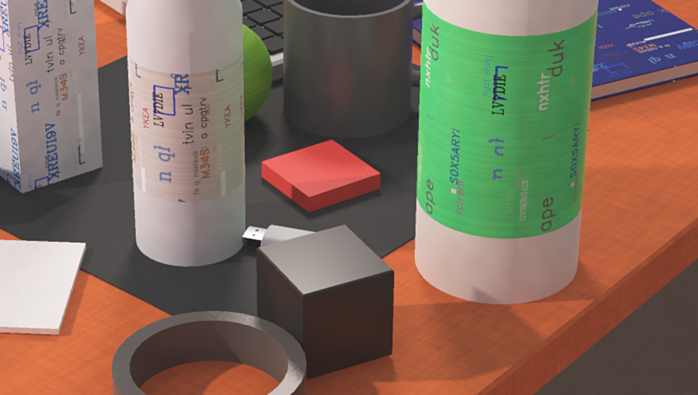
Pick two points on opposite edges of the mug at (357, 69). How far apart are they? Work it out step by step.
Actual span ≈ 7.7 cm
Edge pixels: (283, 69), (411, 69)
Span in the image = 411 - 283 = 128 px
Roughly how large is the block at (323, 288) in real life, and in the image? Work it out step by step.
Actual span ≈ 7.0 cm
Edge pixels: (309, 233), (345, 368)
Span in the image = sqrt((345 - 309)^2 + (368 - 233)^2) = 140 px
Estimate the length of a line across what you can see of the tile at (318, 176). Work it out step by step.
Actual span ≈ 5.3 cm
Edge pixels: (278, 189), (363, 162)
Span in the image = sqrt((363 - 278)^2 + (189 - 162)^2) = 89 px
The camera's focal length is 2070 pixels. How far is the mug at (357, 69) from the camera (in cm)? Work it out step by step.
Distance = focal length * actual span / span in the image = 2070 * 7.7 / 128 = 124.5 cm
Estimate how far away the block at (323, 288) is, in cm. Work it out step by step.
Distance = focal length * actual span / span in the image = 2070 * 7.0 / 140 = 103.5 cm
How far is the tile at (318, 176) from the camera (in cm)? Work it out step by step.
Distance = focal length * actual span / span in the image = 2070 * 5.3 / 89 = 123.3 cm
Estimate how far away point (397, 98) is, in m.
1.242
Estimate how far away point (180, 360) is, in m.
1.030
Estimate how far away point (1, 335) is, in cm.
105.2
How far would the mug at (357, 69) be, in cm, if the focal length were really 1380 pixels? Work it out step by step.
Distance = focal length * actual span / span in the image = 1380 * 7.7 / 128 = 83.0 cm
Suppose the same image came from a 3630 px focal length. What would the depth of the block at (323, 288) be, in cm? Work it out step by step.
Distance = focal length * actual span / span in the image = 3630 * 7.0 / 140 = 181.5 cm
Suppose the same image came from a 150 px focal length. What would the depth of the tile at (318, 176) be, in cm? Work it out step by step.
Distance = focal length * actual span / span in the image = 150 * 5.3 / 89 = 8.9 cm
